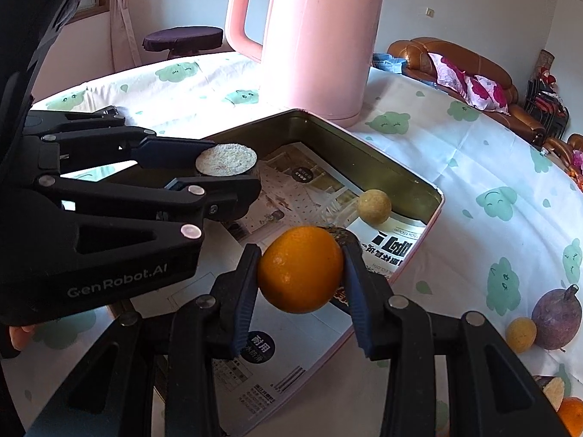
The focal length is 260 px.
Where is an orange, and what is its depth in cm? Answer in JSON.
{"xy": [301, 266], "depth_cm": 9.7}
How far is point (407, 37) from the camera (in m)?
2.273
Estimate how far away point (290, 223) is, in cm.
18.9
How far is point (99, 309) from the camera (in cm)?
11.0
